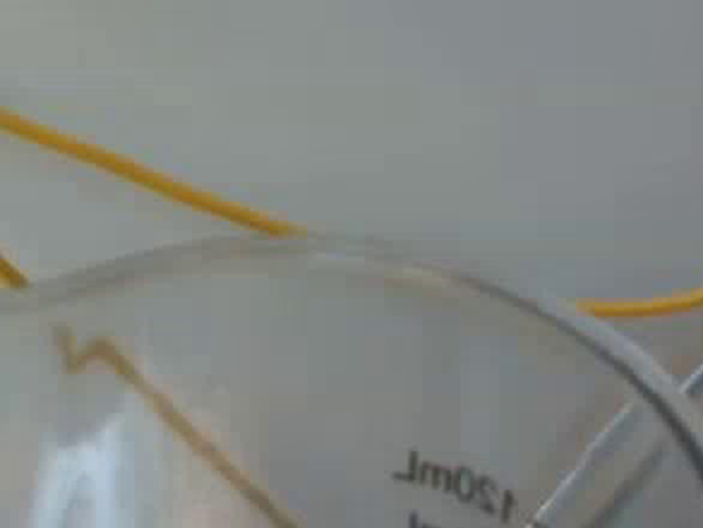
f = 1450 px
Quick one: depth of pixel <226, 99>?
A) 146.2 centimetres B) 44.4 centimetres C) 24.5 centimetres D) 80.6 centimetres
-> D)
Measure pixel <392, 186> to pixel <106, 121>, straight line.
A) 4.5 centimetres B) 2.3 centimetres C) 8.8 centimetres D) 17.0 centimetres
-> D)
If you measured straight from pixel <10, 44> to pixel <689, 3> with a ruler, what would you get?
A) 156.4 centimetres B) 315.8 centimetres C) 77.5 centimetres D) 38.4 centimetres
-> D)
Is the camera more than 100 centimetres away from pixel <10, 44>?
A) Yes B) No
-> B)
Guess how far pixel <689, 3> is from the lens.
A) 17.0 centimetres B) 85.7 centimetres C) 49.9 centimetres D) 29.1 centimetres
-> B)
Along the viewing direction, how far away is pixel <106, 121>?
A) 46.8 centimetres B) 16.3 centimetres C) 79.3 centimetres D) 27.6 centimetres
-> C)
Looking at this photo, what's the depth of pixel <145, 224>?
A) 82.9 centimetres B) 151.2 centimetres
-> A)
